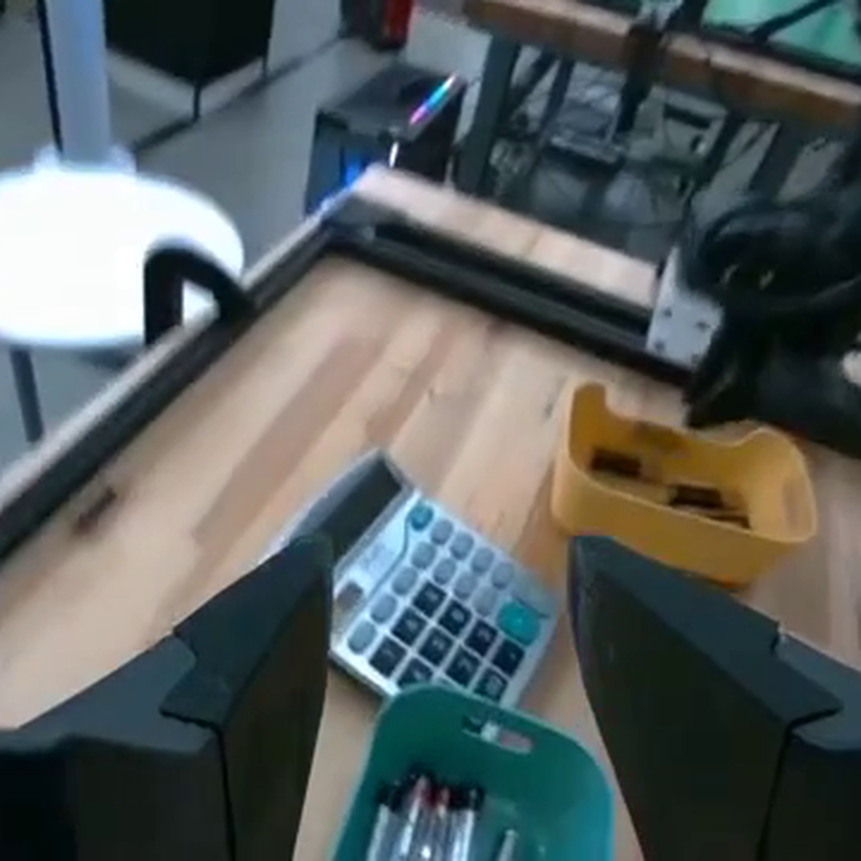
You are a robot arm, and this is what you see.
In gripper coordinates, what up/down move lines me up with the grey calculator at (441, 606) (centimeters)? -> 17.3 cm down
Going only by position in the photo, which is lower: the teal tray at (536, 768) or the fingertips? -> the teal tray at (536, 768)
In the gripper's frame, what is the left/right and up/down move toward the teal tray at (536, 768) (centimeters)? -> 5.4 cm to the right / 20.1 cm down
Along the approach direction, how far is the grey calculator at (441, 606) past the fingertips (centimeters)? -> 26.7 cm
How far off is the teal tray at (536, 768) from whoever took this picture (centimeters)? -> 34.4 cm
